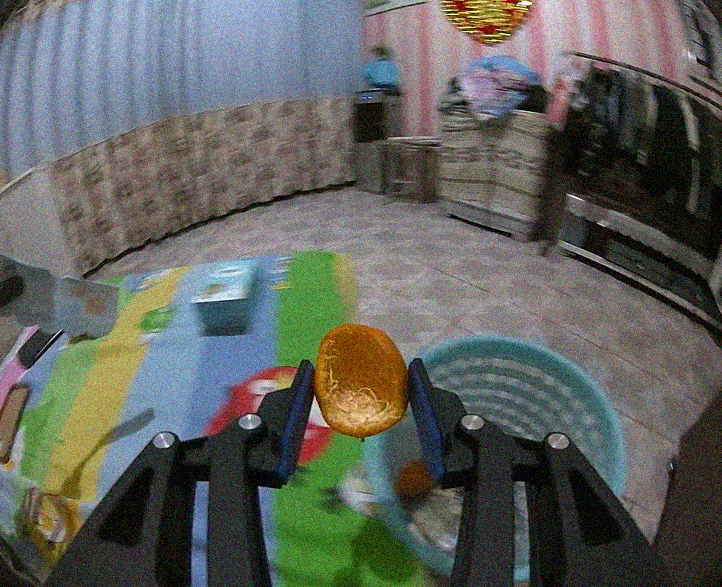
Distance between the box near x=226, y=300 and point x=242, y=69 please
252.6 cm.
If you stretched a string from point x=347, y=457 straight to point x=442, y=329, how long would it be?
92.3 cm.
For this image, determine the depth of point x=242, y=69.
181.3 cm.
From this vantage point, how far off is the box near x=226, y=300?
33.8 cm.
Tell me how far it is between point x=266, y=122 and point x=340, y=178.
100.0 cm.
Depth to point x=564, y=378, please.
26.3 cm.
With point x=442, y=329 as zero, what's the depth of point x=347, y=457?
-86.7 cm.
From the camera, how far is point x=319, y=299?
41.8 cm.
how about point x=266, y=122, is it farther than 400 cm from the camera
No.
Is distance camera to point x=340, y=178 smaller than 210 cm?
No.
